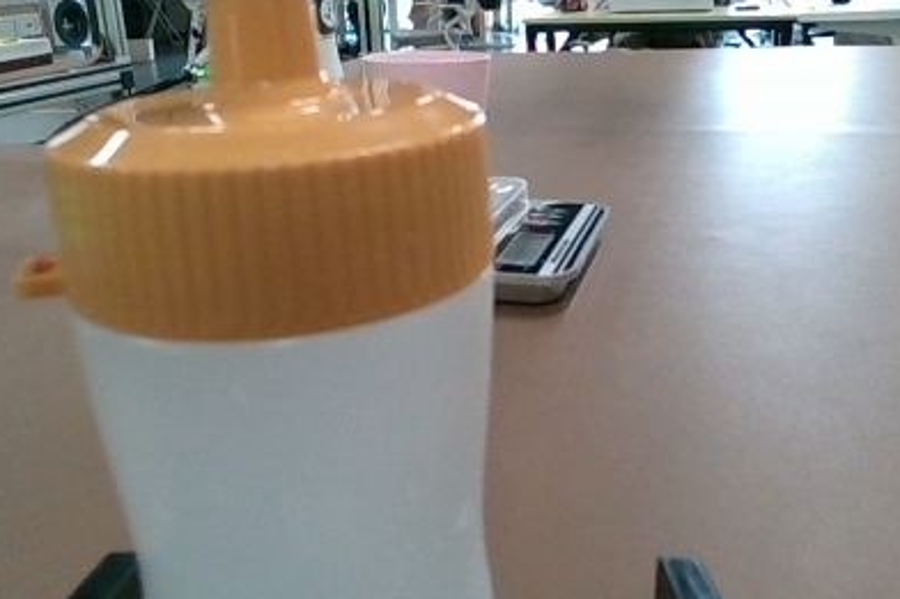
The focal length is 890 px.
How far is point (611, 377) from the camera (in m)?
0.388
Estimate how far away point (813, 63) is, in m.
1.377
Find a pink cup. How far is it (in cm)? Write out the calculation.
Position in the image: (458, 72)
Edge pixels: (374, 52), (488, 81)
Size in the image = √((488 - 374)² + (81 - 52)²) = 118 px
True size ≈ 7.2 cm
Distance from the camera = focal length · true size / size in the image = 890 · 7.2 / 118 = 54.3 cm
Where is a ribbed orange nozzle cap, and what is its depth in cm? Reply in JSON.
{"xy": [269, 203], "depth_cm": 8.6}
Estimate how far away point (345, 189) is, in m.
0.088
